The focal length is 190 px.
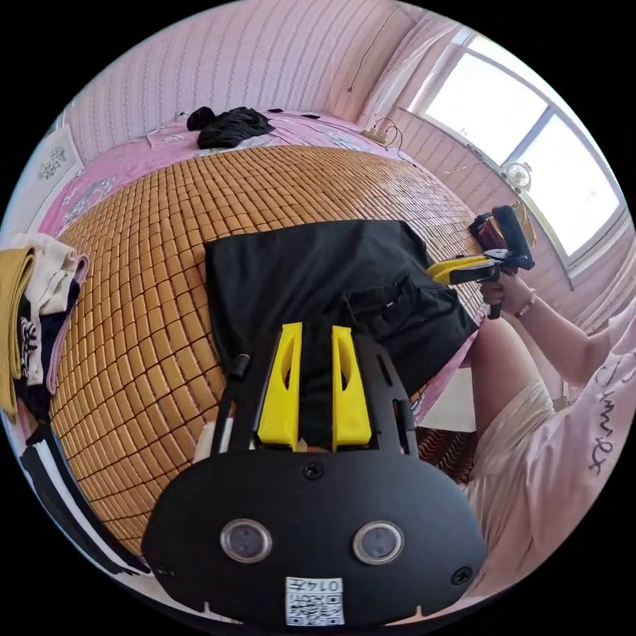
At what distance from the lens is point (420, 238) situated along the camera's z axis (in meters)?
0.402

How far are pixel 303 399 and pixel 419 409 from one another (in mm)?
206

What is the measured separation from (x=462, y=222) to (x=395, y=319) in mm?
824

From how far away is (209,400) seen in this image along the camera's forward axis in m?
0.191

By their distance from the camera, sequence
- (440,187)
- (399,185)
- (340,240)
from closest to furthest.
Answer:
(340,240) → (399,185) → (440,187)

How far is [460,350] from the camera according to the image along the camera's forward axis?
347 mm

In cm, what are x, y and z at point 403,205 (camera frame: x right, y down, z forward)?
(27.6, -39.7, 51.2)

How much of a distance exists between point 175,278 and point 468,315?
0.599 m

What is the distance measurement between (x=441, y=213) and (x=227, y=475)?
94.0 cm

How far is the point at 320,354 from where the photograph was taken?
24.5 cm

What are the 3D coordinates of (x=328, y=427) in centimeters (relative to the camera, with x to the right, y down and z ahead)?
(1.1, 13.0, 21.4)

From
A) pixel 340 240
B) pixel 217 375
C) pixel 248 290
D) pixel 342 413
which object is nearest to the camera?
pixel 342 413

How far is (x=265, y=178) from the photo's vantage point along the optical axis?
15.15 inches

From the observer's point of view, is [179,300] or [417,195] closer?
[179,300]

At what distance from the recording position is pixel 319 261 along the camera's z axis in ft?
1.013

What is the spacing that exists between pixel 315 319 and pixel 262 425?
0.207 metres

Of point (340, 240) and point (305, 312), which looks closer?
point (305, 312)

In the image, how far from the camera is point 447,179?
1.161 metres

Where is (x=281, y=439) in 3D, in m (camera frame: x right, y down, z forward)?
(-0.014, 0.042, 0.059)

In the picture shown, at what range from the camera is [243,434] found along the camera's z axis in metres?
0.058

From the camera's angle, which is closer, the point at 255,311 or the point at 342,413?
the point at 342,413

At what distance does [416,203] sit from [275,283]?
2.169 ft

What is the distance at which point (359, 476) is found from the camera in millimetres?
44
